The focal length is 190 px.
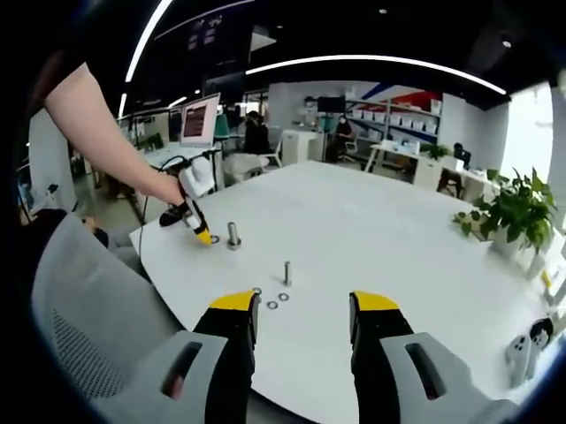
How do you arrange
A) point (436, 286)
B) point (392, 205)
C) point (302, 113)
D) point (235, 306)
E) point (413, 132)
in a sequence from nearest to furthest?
point (235, 306) → point (436, 286) → point (392, 205) → point (413, 132) → point (302, 113)

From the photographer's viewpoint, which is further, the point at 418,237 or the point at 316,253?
the point at 418,237

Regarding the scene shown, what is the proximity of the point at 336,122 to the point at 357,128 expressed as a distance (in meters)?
1.19

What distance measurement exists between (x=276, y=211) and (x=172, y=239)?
0.33 metres

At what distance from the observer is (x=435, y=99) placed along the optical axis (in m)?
3.32

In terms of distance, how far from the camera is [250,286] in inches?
13.01

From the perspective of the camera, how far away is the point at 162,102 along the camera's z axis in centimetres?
365.9

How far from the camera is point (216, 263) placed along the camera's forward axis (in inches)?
14.82

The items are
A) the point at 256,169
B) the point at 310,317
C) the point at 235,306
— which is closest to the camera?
the point at 235,306

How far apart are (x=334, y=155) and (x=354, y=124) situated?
150.2cm

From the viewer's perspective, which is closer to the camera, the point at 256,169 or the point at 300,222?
the point at 300,222

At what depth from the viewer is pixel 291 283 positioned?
343 mm

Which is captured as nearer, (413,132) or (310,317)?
(310,317)

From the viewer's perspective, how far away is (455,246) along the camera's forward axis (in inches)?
17.31

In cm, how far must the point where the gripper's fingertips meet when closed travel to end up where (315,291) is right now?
22.2

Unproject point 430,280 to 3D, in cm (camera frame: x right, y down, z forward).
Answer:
(30.9, 15.9, 33.2)

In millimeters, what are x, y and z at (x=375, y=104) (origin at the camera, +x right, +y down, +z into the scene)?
(2223, -3041, 4342)

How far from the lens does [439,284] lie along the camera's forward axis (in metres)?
0.31

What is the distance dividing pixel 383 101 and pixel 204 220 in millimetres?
5602

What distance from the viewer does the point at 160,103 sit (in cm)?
365.0

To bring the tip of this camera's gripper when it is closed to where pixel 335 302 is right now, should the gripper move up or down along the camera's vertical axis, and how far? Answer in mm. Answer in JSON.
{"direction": "down", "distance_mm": 108}

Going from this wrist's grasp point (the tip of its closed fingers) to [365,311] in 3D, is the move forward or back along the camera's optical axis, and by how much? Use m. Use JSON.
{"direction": "back", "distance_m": 0.043}

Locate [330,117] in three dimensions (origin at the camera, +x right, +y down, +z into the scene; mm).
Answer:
(774, -2178, 3909)

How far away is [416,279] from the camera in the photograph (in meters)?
0.34

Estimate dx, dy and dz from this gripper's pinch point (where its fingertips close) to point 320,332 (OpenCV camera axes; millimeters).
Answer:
(26, 135, 122)

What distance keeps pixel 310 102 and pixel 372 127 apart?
1980 millimetres

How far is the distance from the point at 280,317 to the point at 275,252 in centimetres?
17.3
